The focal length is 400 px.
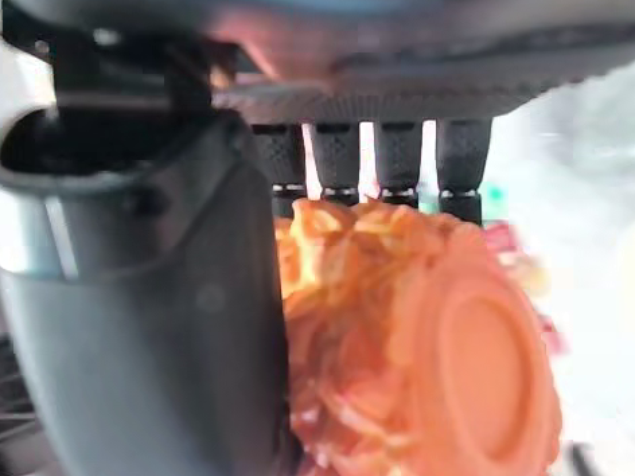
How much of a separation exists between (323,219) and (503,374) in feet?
0.183

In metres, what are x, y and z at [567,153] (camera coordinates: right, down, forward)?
(0.242, -0.082, 0.374)

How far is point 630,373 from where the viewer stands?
0.391 metres

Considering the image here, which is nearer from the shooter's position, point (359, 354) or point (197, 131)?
point (197, 131)

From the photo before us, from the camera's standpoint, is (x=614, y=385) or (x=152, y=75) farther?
(x=614, y=385)

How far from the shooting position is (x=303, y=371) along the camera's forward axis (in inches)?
3.11

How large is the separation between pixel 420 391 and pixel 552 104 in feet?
1.287

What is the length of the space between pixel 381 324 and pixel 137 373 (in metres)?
0.043

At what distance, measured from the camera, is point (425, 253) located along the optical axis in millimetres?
87

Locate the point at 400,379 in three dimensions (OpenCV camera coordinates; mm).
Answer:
(16, 27, 75)

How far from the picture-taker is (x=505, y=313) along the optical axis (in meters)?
0.092

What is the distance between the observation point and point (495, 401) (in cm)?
8.6

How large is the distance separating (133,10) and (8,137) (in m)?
0.021

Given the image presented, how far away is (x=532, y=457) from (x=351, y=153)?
0.091 metres

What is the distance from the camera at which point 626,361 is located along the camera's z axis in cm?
38.9

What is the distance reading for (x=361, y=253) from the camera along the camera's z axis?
0.294ft

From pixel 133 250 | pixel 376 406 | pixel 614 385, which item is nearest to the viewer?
pixel 133 250

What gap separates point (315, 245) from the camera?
9.7cm

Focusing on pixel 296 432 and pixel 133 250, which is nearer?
pixel 133 250

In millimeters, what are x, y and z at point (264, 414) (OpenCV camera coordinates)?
(-9, 29, 68)

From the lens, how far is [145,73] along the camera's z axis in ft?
0.161

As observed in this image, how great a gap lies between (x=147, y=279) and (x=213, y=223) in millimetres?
10

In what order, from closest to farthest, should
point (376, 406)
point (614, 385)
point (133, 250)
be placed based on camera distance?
point (133, 250) < point (376, 406) < point (614, 385)
